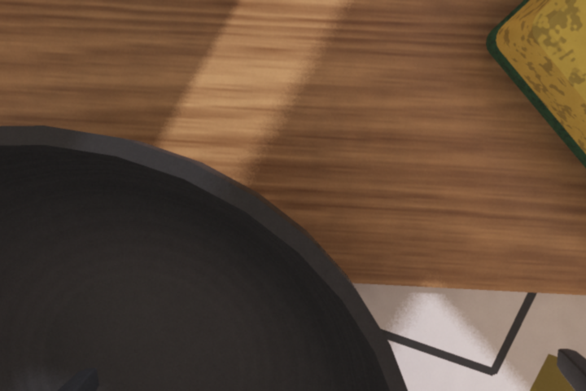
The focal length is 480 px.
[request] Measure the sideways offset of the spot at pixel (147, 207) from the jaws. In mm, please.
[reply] Maybe 41 mm left.
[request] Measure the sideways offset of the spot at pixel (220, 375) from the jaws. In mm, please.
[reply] Maybe 28 mm left.
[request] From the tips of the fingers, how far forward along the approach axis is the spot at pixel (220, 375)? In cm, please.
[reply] That'd be 3.2 cm.
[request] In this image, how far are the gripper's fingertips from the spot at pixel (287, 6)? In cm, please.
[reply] I'd put it at 8.1 cm.
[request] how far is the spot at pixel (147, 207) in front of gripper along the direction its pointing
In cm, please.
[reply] Something like 2.5 cm.
